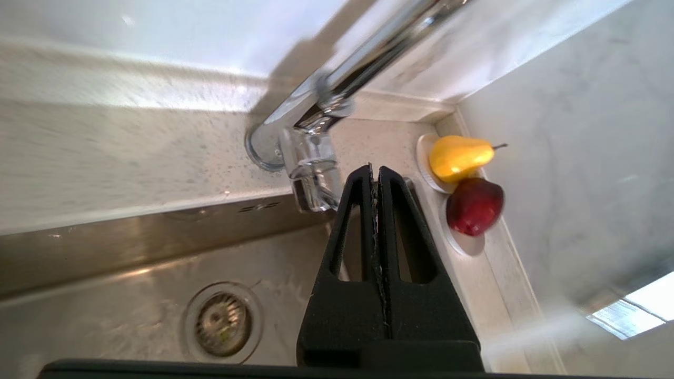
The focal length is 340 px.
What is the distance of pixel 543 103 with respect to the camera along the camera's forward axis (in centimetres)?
48.7

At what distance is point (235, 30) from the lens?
0.854 ft

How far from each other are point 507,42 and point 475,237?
10.70 inches

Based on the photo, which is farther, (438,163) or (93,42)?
(438,163)

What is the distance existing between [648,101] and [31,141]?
611mm

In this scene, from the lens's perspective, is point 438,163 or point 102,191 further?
point 438,163

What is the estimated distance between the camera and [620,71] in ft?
1.382

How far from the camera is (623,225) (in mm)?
436

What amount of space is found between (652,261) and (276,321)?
0.509 meters

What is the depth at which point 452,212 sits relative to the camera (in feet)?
1.632

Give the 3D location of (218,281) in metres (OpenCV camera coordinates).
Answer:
(-0.172, 0.126, 0.490)

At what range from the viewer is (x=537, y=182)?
1.652 ft

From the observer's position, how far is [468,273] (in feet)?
1.651

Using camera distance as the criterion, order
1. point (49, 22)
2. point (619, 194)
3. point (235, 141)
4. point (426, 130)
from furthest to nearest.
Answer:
point (426, 130) → point (619, 194) → point (235, 141) → point (49, 22)

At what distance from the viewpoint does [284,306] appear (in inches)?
21.41

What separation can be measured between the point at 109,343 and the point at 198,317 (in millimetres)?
102

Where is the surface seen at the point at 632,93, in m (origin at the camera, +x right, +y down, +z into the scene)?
(0.362, -0.122, 0.416)

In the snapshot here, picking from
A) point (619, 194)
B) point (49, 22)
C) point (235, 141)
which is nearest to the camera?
point (49, 22)

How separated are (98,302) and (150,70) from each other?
11.37 inches

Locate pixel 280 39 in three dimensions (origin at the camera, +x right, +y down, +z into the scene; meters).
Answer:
(-0.048, -0.129, 0.286)

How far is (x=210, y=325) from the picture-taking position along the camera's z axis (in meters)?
0.463

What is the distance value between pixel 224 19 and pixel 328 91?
9.1 centimetres

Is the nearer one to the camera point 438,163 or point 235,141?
point 235,141
